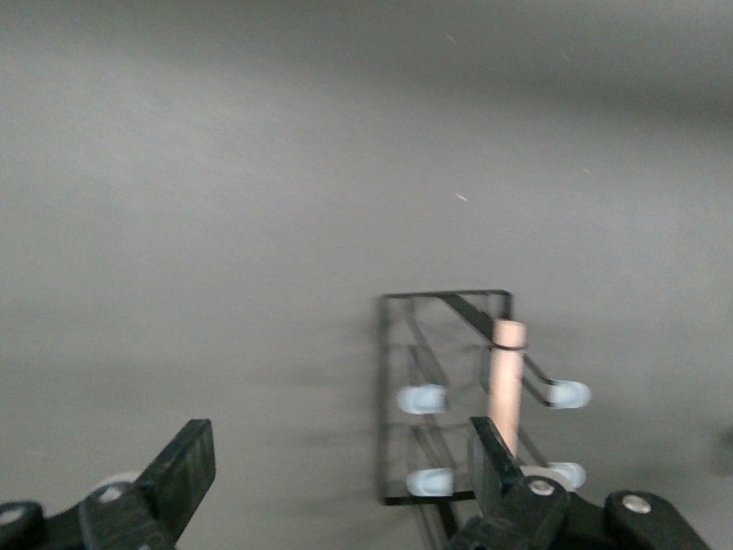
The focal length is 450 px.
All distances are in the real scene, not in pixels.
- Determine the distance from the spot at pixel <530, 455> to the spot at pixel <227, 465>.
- Approximately 32.7 centimetres.
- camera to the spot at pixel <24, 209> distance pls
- Approximately 41.5 centimetres.
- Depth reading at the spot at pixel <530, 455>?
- Approximately 48.6 centimetres.
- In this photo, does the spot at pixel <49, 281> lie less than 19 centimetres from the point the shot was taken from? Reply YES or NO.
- NO.
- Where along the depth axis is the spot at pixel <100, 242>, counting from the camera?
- Approximately 42.4 centimetres.
